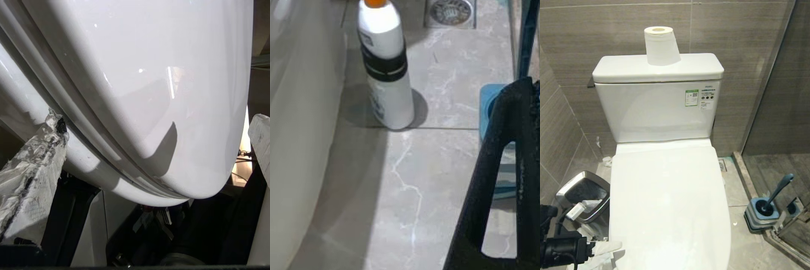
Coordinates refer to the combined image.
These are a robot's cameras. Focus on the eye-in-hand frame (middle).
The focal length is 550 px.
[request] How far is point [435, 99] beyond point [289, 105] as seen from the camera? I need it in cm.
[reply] 25.5 centimetres.
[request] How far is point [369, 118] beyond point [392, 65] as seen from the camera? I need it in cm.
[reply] 14.6 centimetres.
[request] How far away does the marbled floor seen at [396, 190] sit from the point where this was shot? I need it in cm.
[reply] 85.0 centimetres.
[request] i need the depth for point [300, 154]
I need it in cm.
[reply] 75.6 centimetres.
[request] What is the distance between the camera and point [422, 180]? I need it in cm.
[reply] 85.3 centimetres.
